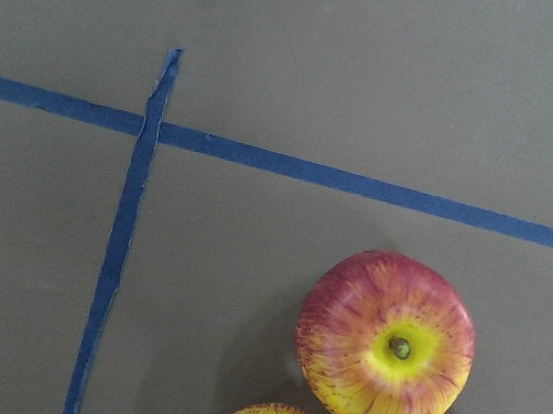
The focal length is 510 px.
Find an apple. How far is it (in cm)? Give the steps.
Pixel: (385, 331)
Opposite edges: (297, 330), (473, 348)
Size in pixels = √((473 - 297)² + (348 - 330)²) = 177 px
Physical size ≈ 7.0 cm
Depth = focal length · physical size / size in pixels = 510 · 7.0 / 177 = 20.2 cm
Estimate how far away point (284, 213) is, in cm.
24.5
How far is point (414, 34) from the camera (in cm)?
25.6
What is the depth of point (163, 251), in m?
0.236
